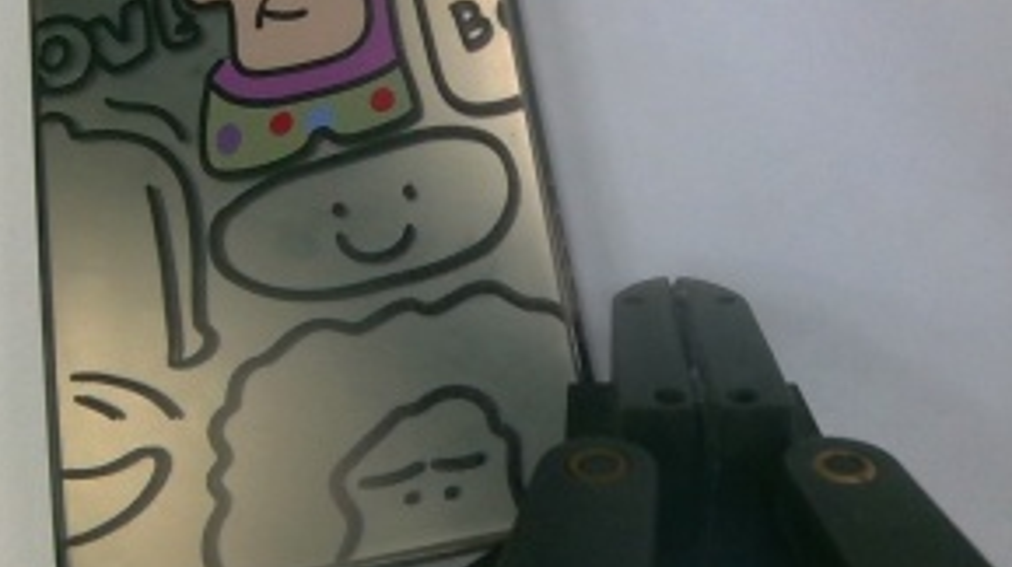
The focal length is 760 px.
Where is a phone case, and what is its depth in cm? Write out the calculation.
Location: (313, 341)
Edge pixels: (40, 250), (554, 224)
Apparent size = √((554 - 40)² + (250 - 224)²) = 515 px
Physical size ≈ 6.9 cm
Depth = focal length · physical size / apparent size = 760 · 6.9 / 515 = 10.2 cm
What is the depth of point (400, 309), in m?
0.094
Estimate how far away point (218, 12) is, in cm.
10.1
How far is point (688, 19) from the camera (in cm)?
12.2
